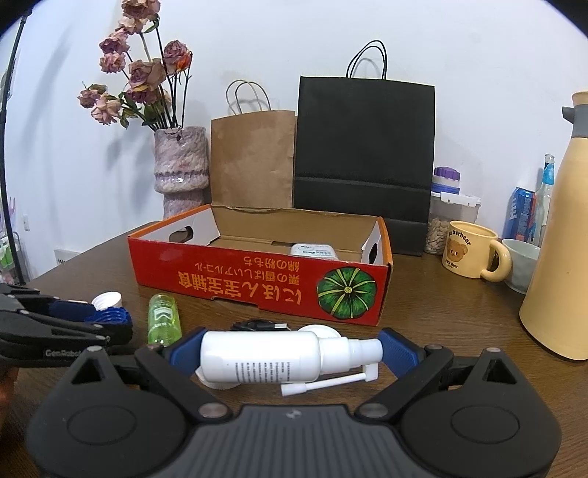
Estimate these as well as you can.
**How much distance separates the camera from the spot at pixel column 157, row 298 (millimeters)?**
263

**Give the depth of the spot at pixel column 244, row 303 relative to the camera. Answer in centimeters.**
31.8

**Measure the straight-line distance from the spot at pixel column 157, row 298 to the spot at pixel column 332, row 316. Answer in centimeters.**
18.8

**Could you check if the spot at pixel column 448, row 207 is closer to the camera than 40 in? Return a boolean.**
true

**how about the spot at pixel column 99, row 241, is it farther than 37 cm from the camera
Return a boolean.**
true

